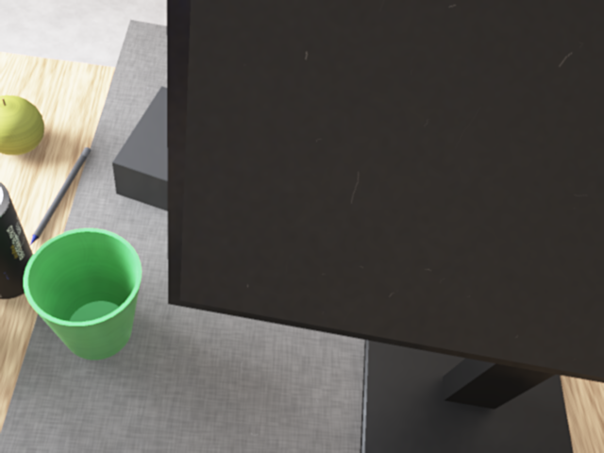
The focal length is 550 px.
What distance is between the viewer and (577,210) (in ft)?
0.908

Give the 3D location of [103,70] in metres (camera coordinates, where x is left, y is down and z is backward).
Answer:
(0.263, -0.207, -0.727)

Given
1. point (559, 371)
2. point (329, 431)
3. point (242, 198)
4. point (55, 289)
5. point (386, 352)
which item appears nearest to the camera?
point (242, 198)

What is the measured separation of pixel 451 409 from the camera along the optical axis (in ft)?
1.809

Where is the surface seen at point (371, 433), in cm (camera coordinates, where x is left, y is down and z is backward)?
(-6.6, 19.7, -52.2)

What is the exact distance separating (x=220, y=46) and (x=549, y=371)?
1.233ft

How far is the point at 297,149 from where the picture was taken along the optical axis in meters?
0.261

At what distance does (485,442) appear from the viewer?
1.770ft

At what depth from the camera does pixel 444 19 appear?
197 mm

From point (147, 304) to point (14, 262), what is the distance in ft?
0.425

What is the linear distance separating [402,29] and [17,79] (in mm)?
635

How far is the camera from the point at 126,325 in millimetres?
482

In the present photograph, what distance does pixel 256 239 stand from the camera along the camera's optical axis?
12.93 inches

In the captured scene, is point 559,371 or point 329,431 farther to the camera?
point 329,431

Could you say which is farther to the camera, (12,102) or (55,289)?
(12,102)

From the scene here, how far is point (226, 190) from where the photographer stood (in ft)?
0.959

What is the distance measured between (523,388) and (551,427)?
3.73 inches

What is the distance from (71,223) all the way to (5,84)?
0.227 m

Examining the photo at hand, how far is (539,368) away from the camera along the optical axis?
0.442 metres

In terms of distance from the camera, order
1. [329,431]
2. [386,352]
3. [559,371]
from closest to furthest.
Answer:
[559,371] < [329,431] < [386,352]

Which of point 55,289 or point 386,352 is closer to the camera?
point 55,289

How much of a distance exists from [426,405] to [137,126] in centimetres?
42.6

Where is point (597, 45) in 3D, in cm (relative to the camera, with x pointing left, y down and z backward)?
(-10.8, -6.6, -20.0)
